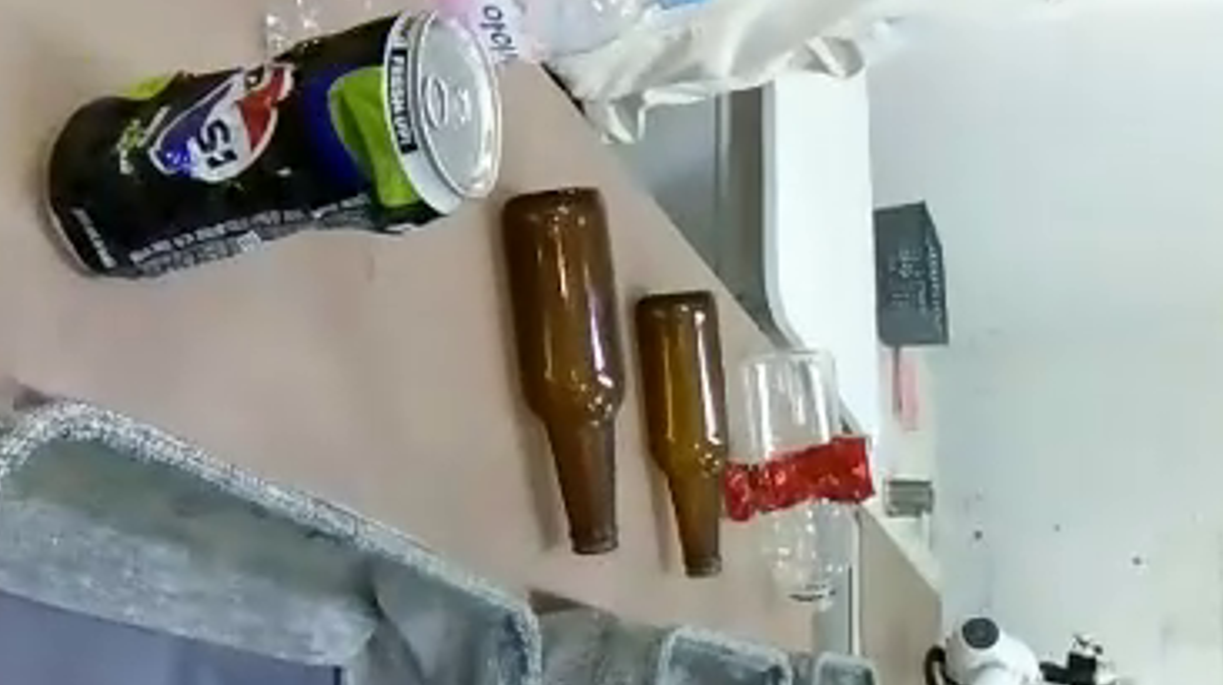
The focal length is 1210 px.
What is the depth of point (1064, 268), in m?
3.203
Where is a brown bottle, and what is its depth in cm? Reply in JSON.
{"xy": [563, 289], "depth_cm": 60.8}
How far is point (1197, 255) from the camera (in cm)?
303.6
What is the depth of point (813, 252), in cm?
138.4
